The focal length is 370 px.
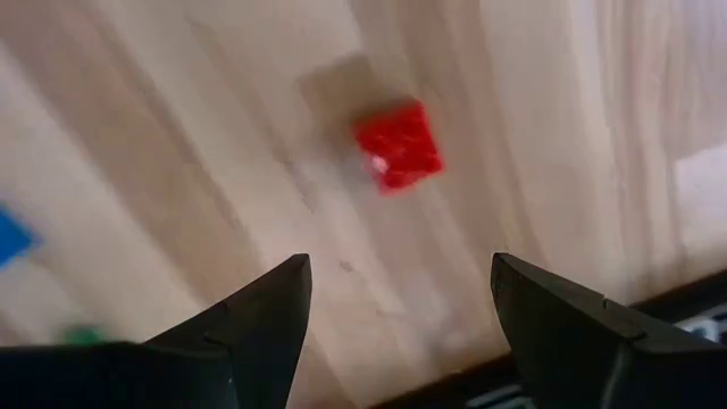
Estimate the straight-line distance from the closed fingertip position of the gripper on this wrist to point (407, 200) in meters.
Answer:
0.082

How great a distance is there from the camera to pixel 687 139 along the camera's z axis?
7.58 inches

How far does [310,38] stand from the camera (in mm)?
154

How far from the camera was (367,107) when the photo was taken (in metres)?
0.167

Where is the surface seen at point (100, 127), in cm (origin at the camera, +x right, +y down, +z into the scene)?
(-11.7, -3.4, 15.8)

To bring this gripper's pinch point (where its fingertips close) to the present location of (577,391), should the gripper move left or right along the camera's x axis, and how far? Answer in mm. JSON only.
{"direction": "right", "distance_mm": 29}

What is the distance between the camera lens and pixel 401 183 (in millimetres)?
161

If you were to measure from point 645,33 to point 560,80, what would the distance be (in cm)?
4.3

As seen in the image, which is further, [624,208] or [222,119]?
[624,208]

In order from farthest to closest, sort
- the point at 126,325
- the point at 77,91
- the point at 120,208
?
the point at 126,325 → the point at 120,208 → the point at 77,91

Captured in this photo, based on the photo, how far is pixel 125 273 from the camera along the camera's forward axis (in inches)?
7.34

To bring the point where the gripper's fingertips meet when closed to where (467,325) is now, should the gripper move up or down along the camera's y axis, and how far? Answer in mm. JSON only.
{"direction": "down", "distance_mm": 55}

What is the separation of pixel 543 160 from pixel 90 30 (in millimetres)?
209

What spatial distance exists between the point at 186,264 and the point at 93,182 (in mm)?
56

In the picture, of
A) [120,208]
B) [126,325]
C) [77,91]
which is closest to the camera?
[77,91]

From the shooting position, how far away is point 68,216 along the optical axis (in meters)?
0.172

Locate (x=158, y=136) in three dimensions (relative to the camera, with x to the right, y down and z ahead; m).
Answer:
(-0.093, -0.031, 0.162)

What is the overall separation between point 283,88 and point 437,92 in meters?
0.069

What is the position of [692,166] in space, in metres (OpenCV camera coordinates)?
(0.176, -0.022, 0.199)

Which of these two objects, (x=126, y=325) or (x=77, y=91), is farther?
(x=126, y=325)

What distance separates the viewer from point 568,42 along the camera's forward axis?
0.166 m

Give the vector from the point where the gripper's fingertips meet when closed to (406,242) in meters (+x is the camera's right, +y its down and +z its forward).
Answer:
(0.009, 0.001, 0.089)

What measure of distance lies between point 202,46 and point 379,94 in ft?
0.251

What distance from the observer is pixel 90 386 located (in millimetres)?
36

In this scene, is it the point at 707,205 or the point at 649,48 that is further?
the point at 707,205

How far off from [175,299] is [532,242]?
19.8 centimetres

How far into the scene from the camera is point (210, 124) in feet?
0.534
